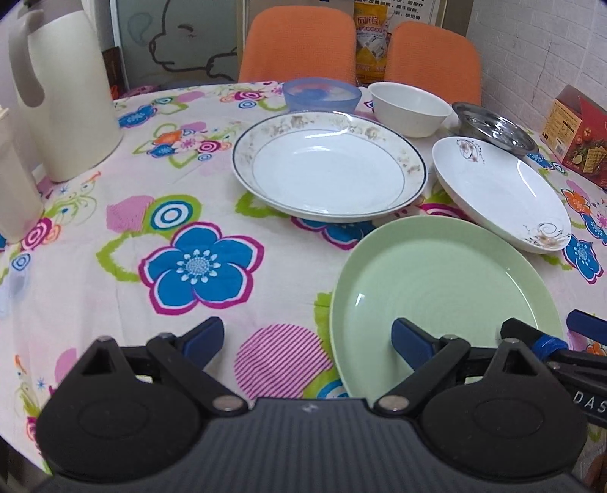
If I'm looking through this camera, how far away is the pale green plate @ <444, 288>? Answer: Around 19.0 centimeters
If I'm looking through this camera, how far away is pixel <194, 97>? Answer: Around 39.6 centimeters
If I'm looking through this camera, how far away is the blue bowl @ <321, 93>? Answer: Around 36.0 centimeters
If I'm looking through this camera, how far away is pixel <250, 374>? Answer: Around 14.6 centimeters
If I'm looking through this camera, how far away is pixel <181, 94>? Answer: Around 41.0 centimeters
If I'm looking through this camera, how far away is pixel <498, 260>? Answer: Around 20.1 centimeters
